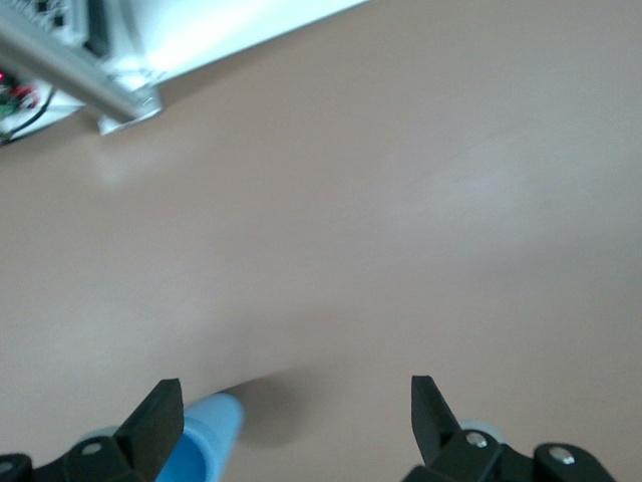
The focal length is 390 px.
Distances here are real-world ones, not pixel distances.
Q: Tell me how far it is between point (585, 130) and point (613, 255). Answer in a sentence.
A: That's roughly 15.2cm.
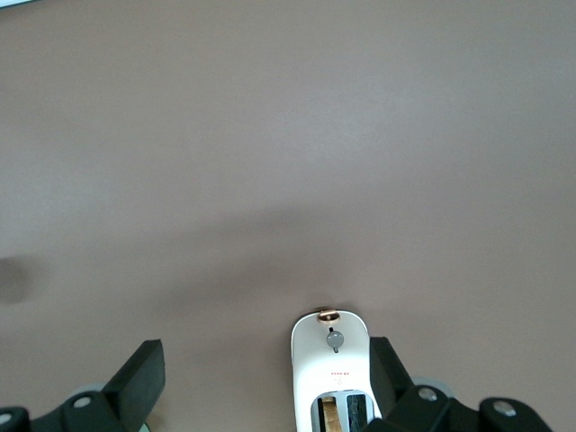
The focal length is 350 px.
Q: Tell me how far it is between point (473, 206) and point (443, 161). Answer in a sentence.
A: That's roughly 9.6cm.
